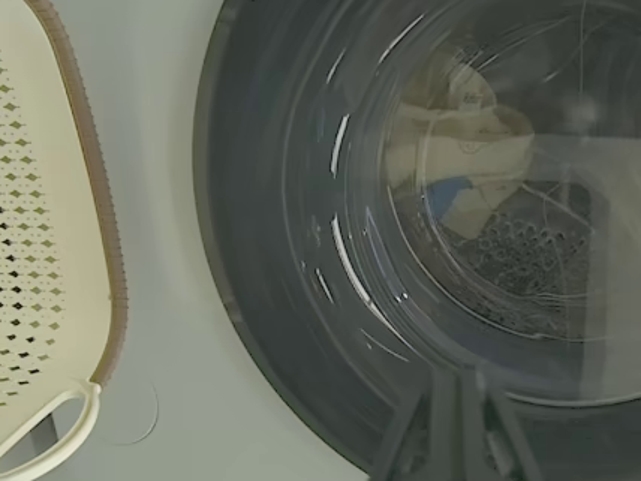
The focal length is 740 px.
Prompt: distance camera the spot at pixel (240, 239)
[cm] Use a full sentence.
Response: The spot at pixel (240, 239) sits 49.6 centimetres from the camera.

Prompt: Check whether the distance from the camera to the spot at pixel (276, 321) is below 100 centimetres. Answer yes or no.
Response: Yes.

Prompt: How far back from the lens is the spot at pixel (102, 346)? [cm] Use a full sentence.
Response: Looking through the camera, the spot at pixel (102, 346) is about 54.7 centimetres away.

Prompt: which of the spot at pixel (35, 256) and the spot at pixel (244, 152) does the camera see from farther away
Use a full sentence.
Response: Of the two, the spot at pixel (35, 256) and the spot at pixel (244, 152), the farther is the spot at pixel (35, 256).

Prompt: What depth does the camera see the spot at pixel (294, 460) at? [cm] Use a full sentence.
Response: The distance from the camera to the spot at pixel (294, 460) is 58.6 centimetres.

Prompt: Quick check: how far is the spot at pixel (276, 321) from the spot at pixel (240, 239)? [cm] Use a full sentence.
Response: Measured in 3D, the distance from the spot at pixel (276, 321) to the spot at pixel (240, 239) is 6.2 centimetres.

Prompt: Tell me the distance between the camera and the spot at pixel (57, 289). [cm] Use a full sentence.
Response: The scene depth at the spot at pixel (57, 289) is 56.2 centimetres.

